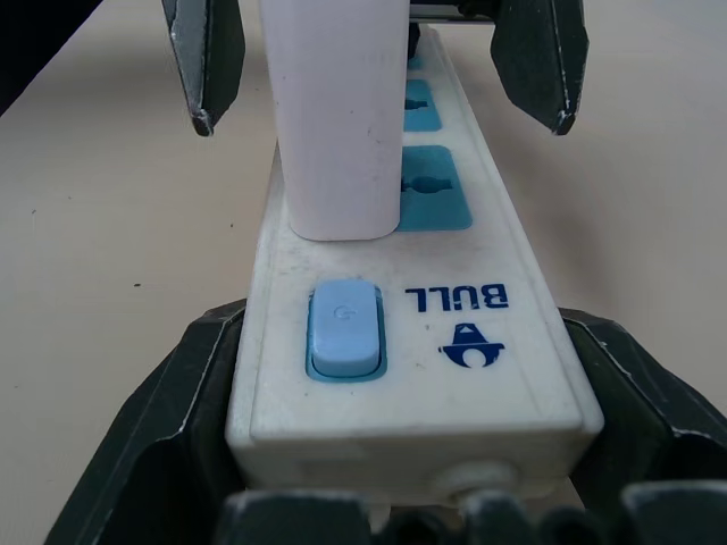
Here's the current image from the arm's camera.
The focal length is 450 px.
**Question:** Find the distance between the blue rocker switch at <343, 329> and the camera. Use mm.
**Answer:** Close to 71 mm.

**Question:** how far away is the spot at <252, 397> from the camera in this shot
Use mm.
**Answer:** That's 66 mm.

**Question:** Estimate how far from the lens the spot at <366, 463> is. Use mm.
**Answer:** The spot at <366, 463> sits about 67 mm away.

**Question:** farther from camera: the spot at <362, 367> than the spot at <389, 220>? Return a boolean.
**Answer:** False

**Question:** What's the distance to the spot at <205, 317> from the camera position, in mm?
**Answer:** Roughly 80 mm.

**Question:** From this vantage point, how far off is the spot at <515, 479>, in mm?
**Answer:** Maybe 70 mm.

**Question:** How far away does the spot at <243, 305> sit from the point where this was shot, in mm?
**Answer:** I'd say 86 mm.

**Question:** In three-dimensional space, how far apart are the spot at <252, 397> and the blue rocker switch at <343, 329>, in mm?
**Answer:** I'd say 17 mm.

